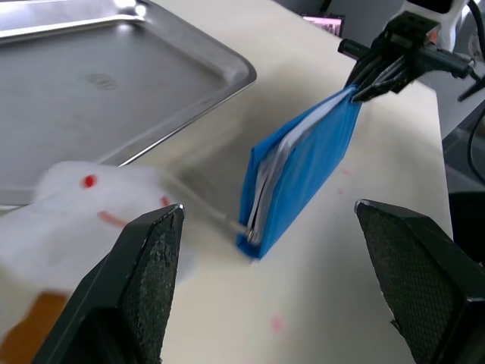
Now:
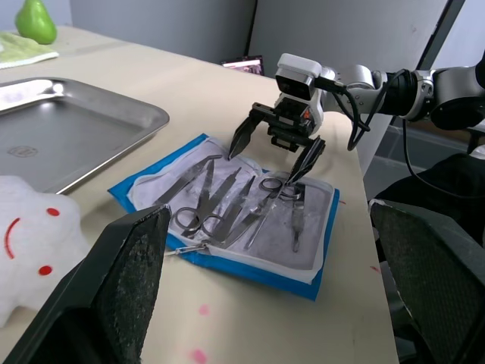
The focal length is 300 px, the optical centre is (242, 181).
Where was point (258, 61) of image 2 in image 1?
[339, 22]
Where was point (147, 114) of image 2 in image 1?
[232, 65]
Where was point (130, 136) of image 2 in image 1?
[213, 88]
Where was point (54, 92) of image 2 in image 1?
[135, 14]
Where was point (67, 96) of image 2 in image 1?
[147, 22]
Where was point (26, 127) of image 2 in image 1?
[103, 50]
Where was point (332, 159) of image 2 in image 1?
[420, 165]
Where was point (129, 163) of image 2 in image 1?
[211, 121]
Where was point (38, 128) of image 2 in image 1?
[116, 54]
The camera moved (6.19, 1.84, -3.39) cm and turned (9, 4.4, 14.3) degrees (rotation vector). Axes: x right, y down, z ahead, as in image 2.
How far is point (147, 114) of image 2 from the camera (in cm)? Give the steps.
Same point in image 1: (232, 65)
Lens distortion: small
With the camera's turn undone = (232, 65) rotated by (-9, -4.4, -14.3) degrees = (188, 124)
Parallax in x = 188 - 147 = 41 px
Pixels from centre = 188 - 242 = -54 px
Depth = (focal length × move right - pixels from centre × move ahead) / parallax = (300 × 6.19 - (-54) × (-3.39)) / 41 = (1857 - 183.06) / 41 = 1673.94 / 41 = 40.8 cm
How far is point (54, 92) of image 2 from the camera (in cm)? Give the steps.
Same point in image 1: (135, 14)
Lens distortion: small
With the camera's turn undone = (135, 14) rotated by (-9, -4.4, -14.3) degrees = (85, 99)
Parallax in x = 85 - 54 = 31 px
Pixels from centre = 85 - 242 = -157 px
Depth = (focal length × move right - pixels from centre × move ahead) / parallax = (300 × 6.19 - (-157) × (-3.39)) / 31 = (1857 - 532.23) / 31 = 1324.77 / 31 = 42.7 cm
